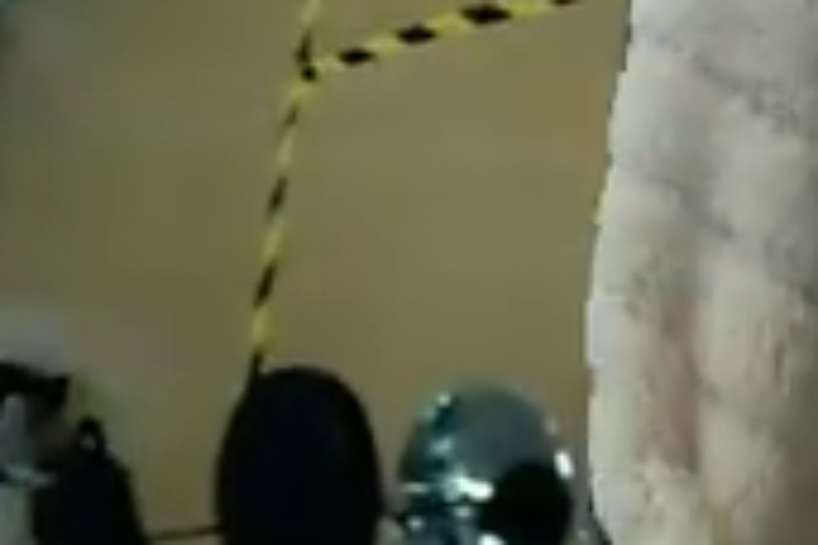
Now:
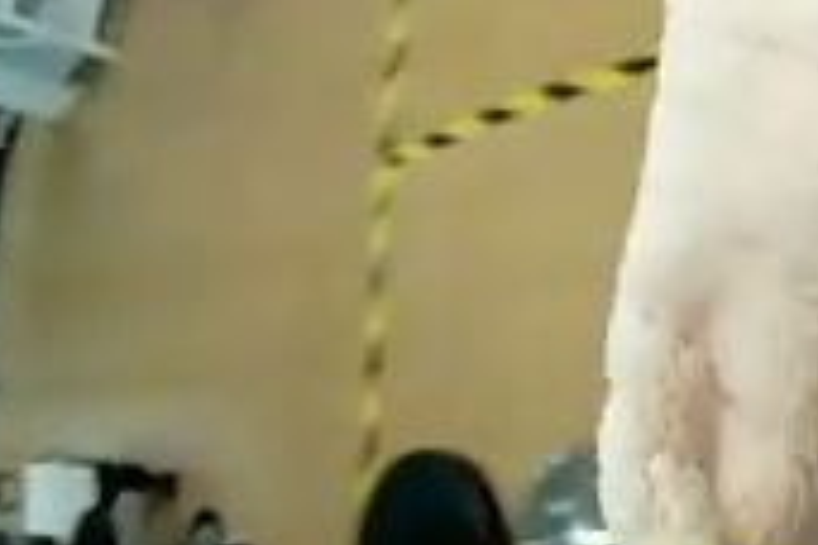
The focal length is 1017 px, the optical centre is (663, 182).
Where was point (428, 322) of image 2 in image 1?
[322, 242]
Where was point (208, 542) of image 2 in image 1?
[84, 452]
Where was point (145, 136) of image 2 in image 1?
[72, 34]
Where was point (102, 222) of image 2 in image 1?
[19, 118]
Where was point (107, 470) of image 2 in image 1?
out of view
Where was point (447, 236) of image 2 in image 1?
[351, 155]
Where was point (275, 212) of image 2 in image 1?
[186, 117]
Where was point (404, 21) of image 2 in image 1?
out of view
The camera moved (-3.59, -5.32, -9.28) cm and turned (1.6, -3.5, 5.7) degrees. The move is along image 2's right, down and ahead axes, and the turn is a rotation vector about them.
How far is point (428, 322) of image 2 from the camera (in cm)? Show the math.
Same point in image 1: (322, 242)
Lens distortion: too large to triangulate
Depth by eye ≈ 176.1 cm
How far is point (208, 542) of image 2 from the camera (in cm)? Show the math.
Same point in image 1: (84, 452)
Lens distortion: too large to triangulate
Depth by eye ≈ 203.4 cm
